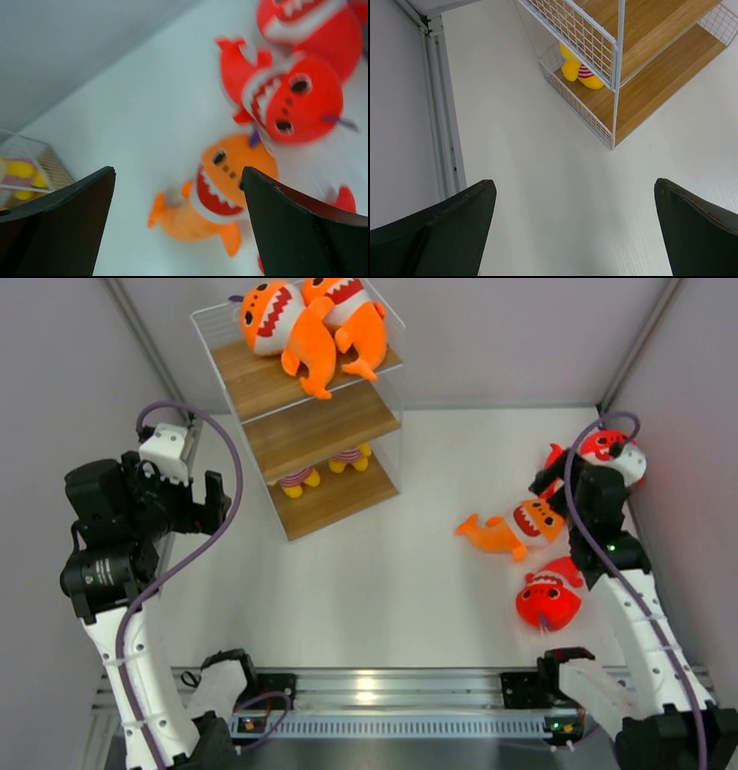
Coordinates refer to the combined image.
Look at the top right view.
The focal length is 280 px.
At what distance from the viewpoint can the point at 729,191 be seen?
0.449 m

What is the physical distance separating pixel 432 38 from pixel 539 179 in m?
0.430

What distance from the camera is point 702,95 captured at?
50.3cm

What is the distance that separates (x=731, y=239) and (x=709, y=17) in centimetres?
59.6

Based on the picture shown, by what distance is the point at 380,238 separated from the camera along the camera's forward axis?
0.247 ft

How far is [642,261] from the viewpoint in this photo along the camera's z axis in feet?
1.455

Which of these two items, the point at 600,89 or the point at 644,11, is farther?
the point at 600,89

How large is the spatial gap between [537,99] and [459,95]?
168 millimetres

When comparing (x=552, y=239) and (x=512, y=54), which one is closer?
(x=552, y=239)

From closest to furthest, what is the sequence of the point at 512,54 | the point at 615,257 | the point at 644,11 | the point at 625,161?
the point at 644,11 < the point at 615,257 < the point at 625,161 < the point at 512,54

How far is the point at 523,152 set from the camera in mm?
536

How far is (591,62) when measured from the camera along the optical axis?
0.296 meters

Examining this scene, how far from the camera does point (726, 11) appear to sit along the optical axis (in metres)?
0.539

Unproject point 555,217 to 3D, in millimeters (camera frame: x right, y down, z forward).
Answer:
(2, 140, 490)

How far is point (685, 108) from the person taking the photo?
503mm

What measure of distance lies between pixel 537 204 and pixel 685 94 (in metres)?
0.341

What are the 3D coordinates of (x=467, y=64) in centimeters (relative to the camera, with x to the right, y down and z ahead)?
(-18.3, -15.8, 61.6)
